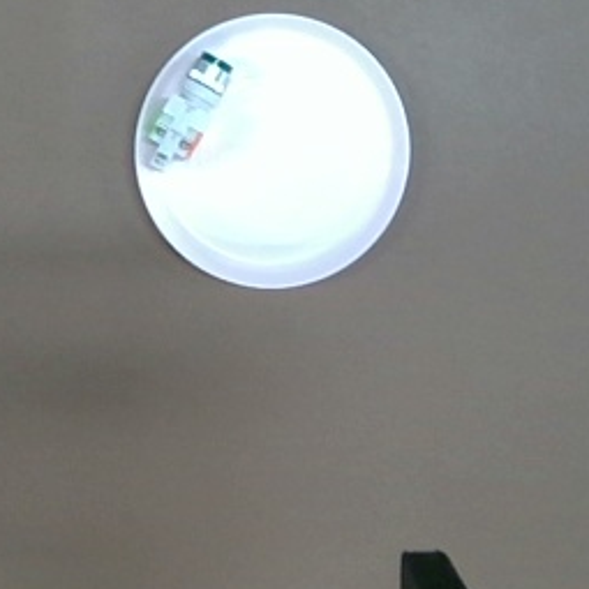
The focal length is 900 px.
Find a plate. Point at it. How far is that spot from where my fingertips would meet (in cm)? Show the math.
Where the fingertips would meet: at (138, 571), depth ≈ 16.4 cm
Plate: at (287, 195), depth ≈ 62.4 cm
Forward = object depth - fingertip depth = 62.4 - 16.4 = 46.0 cm
Right of the fingertips ≈ 7.4 cm
Down from the fingertips ≈ -9.5 cm
Distance = sqrt(forward^2 + right^2 + down^2) = sqrt(46.0^2 + 7.4^2 + (-9.5)^2) = 47.6 cm
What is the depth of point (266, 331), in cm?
63.8
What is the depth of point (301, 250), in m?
0.63
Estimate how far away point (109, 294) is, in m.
0.64
